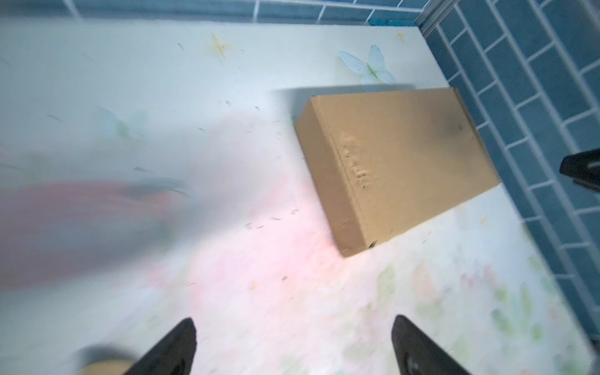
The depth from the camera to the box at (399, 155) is 25.4 centimeters.
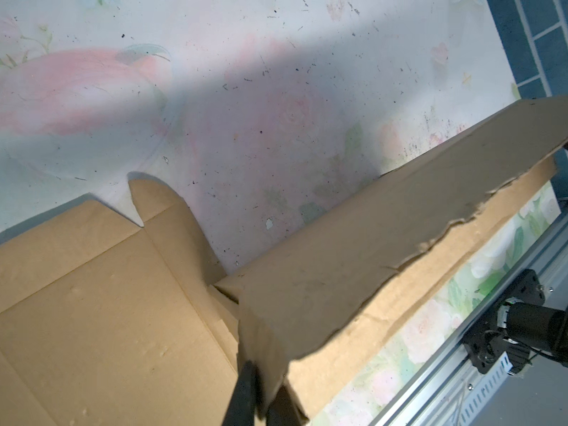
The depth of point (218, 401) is 25.3 centimeters.
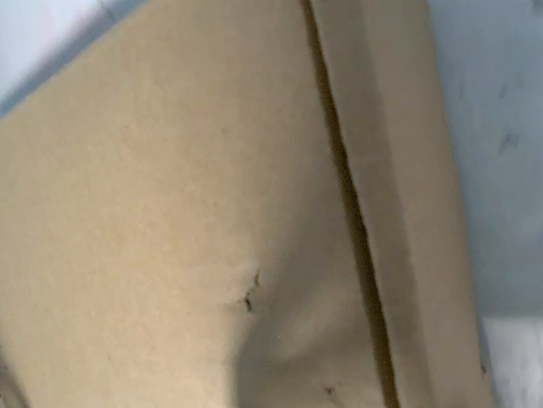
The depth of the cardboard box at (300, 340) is 8.5 centimeters.
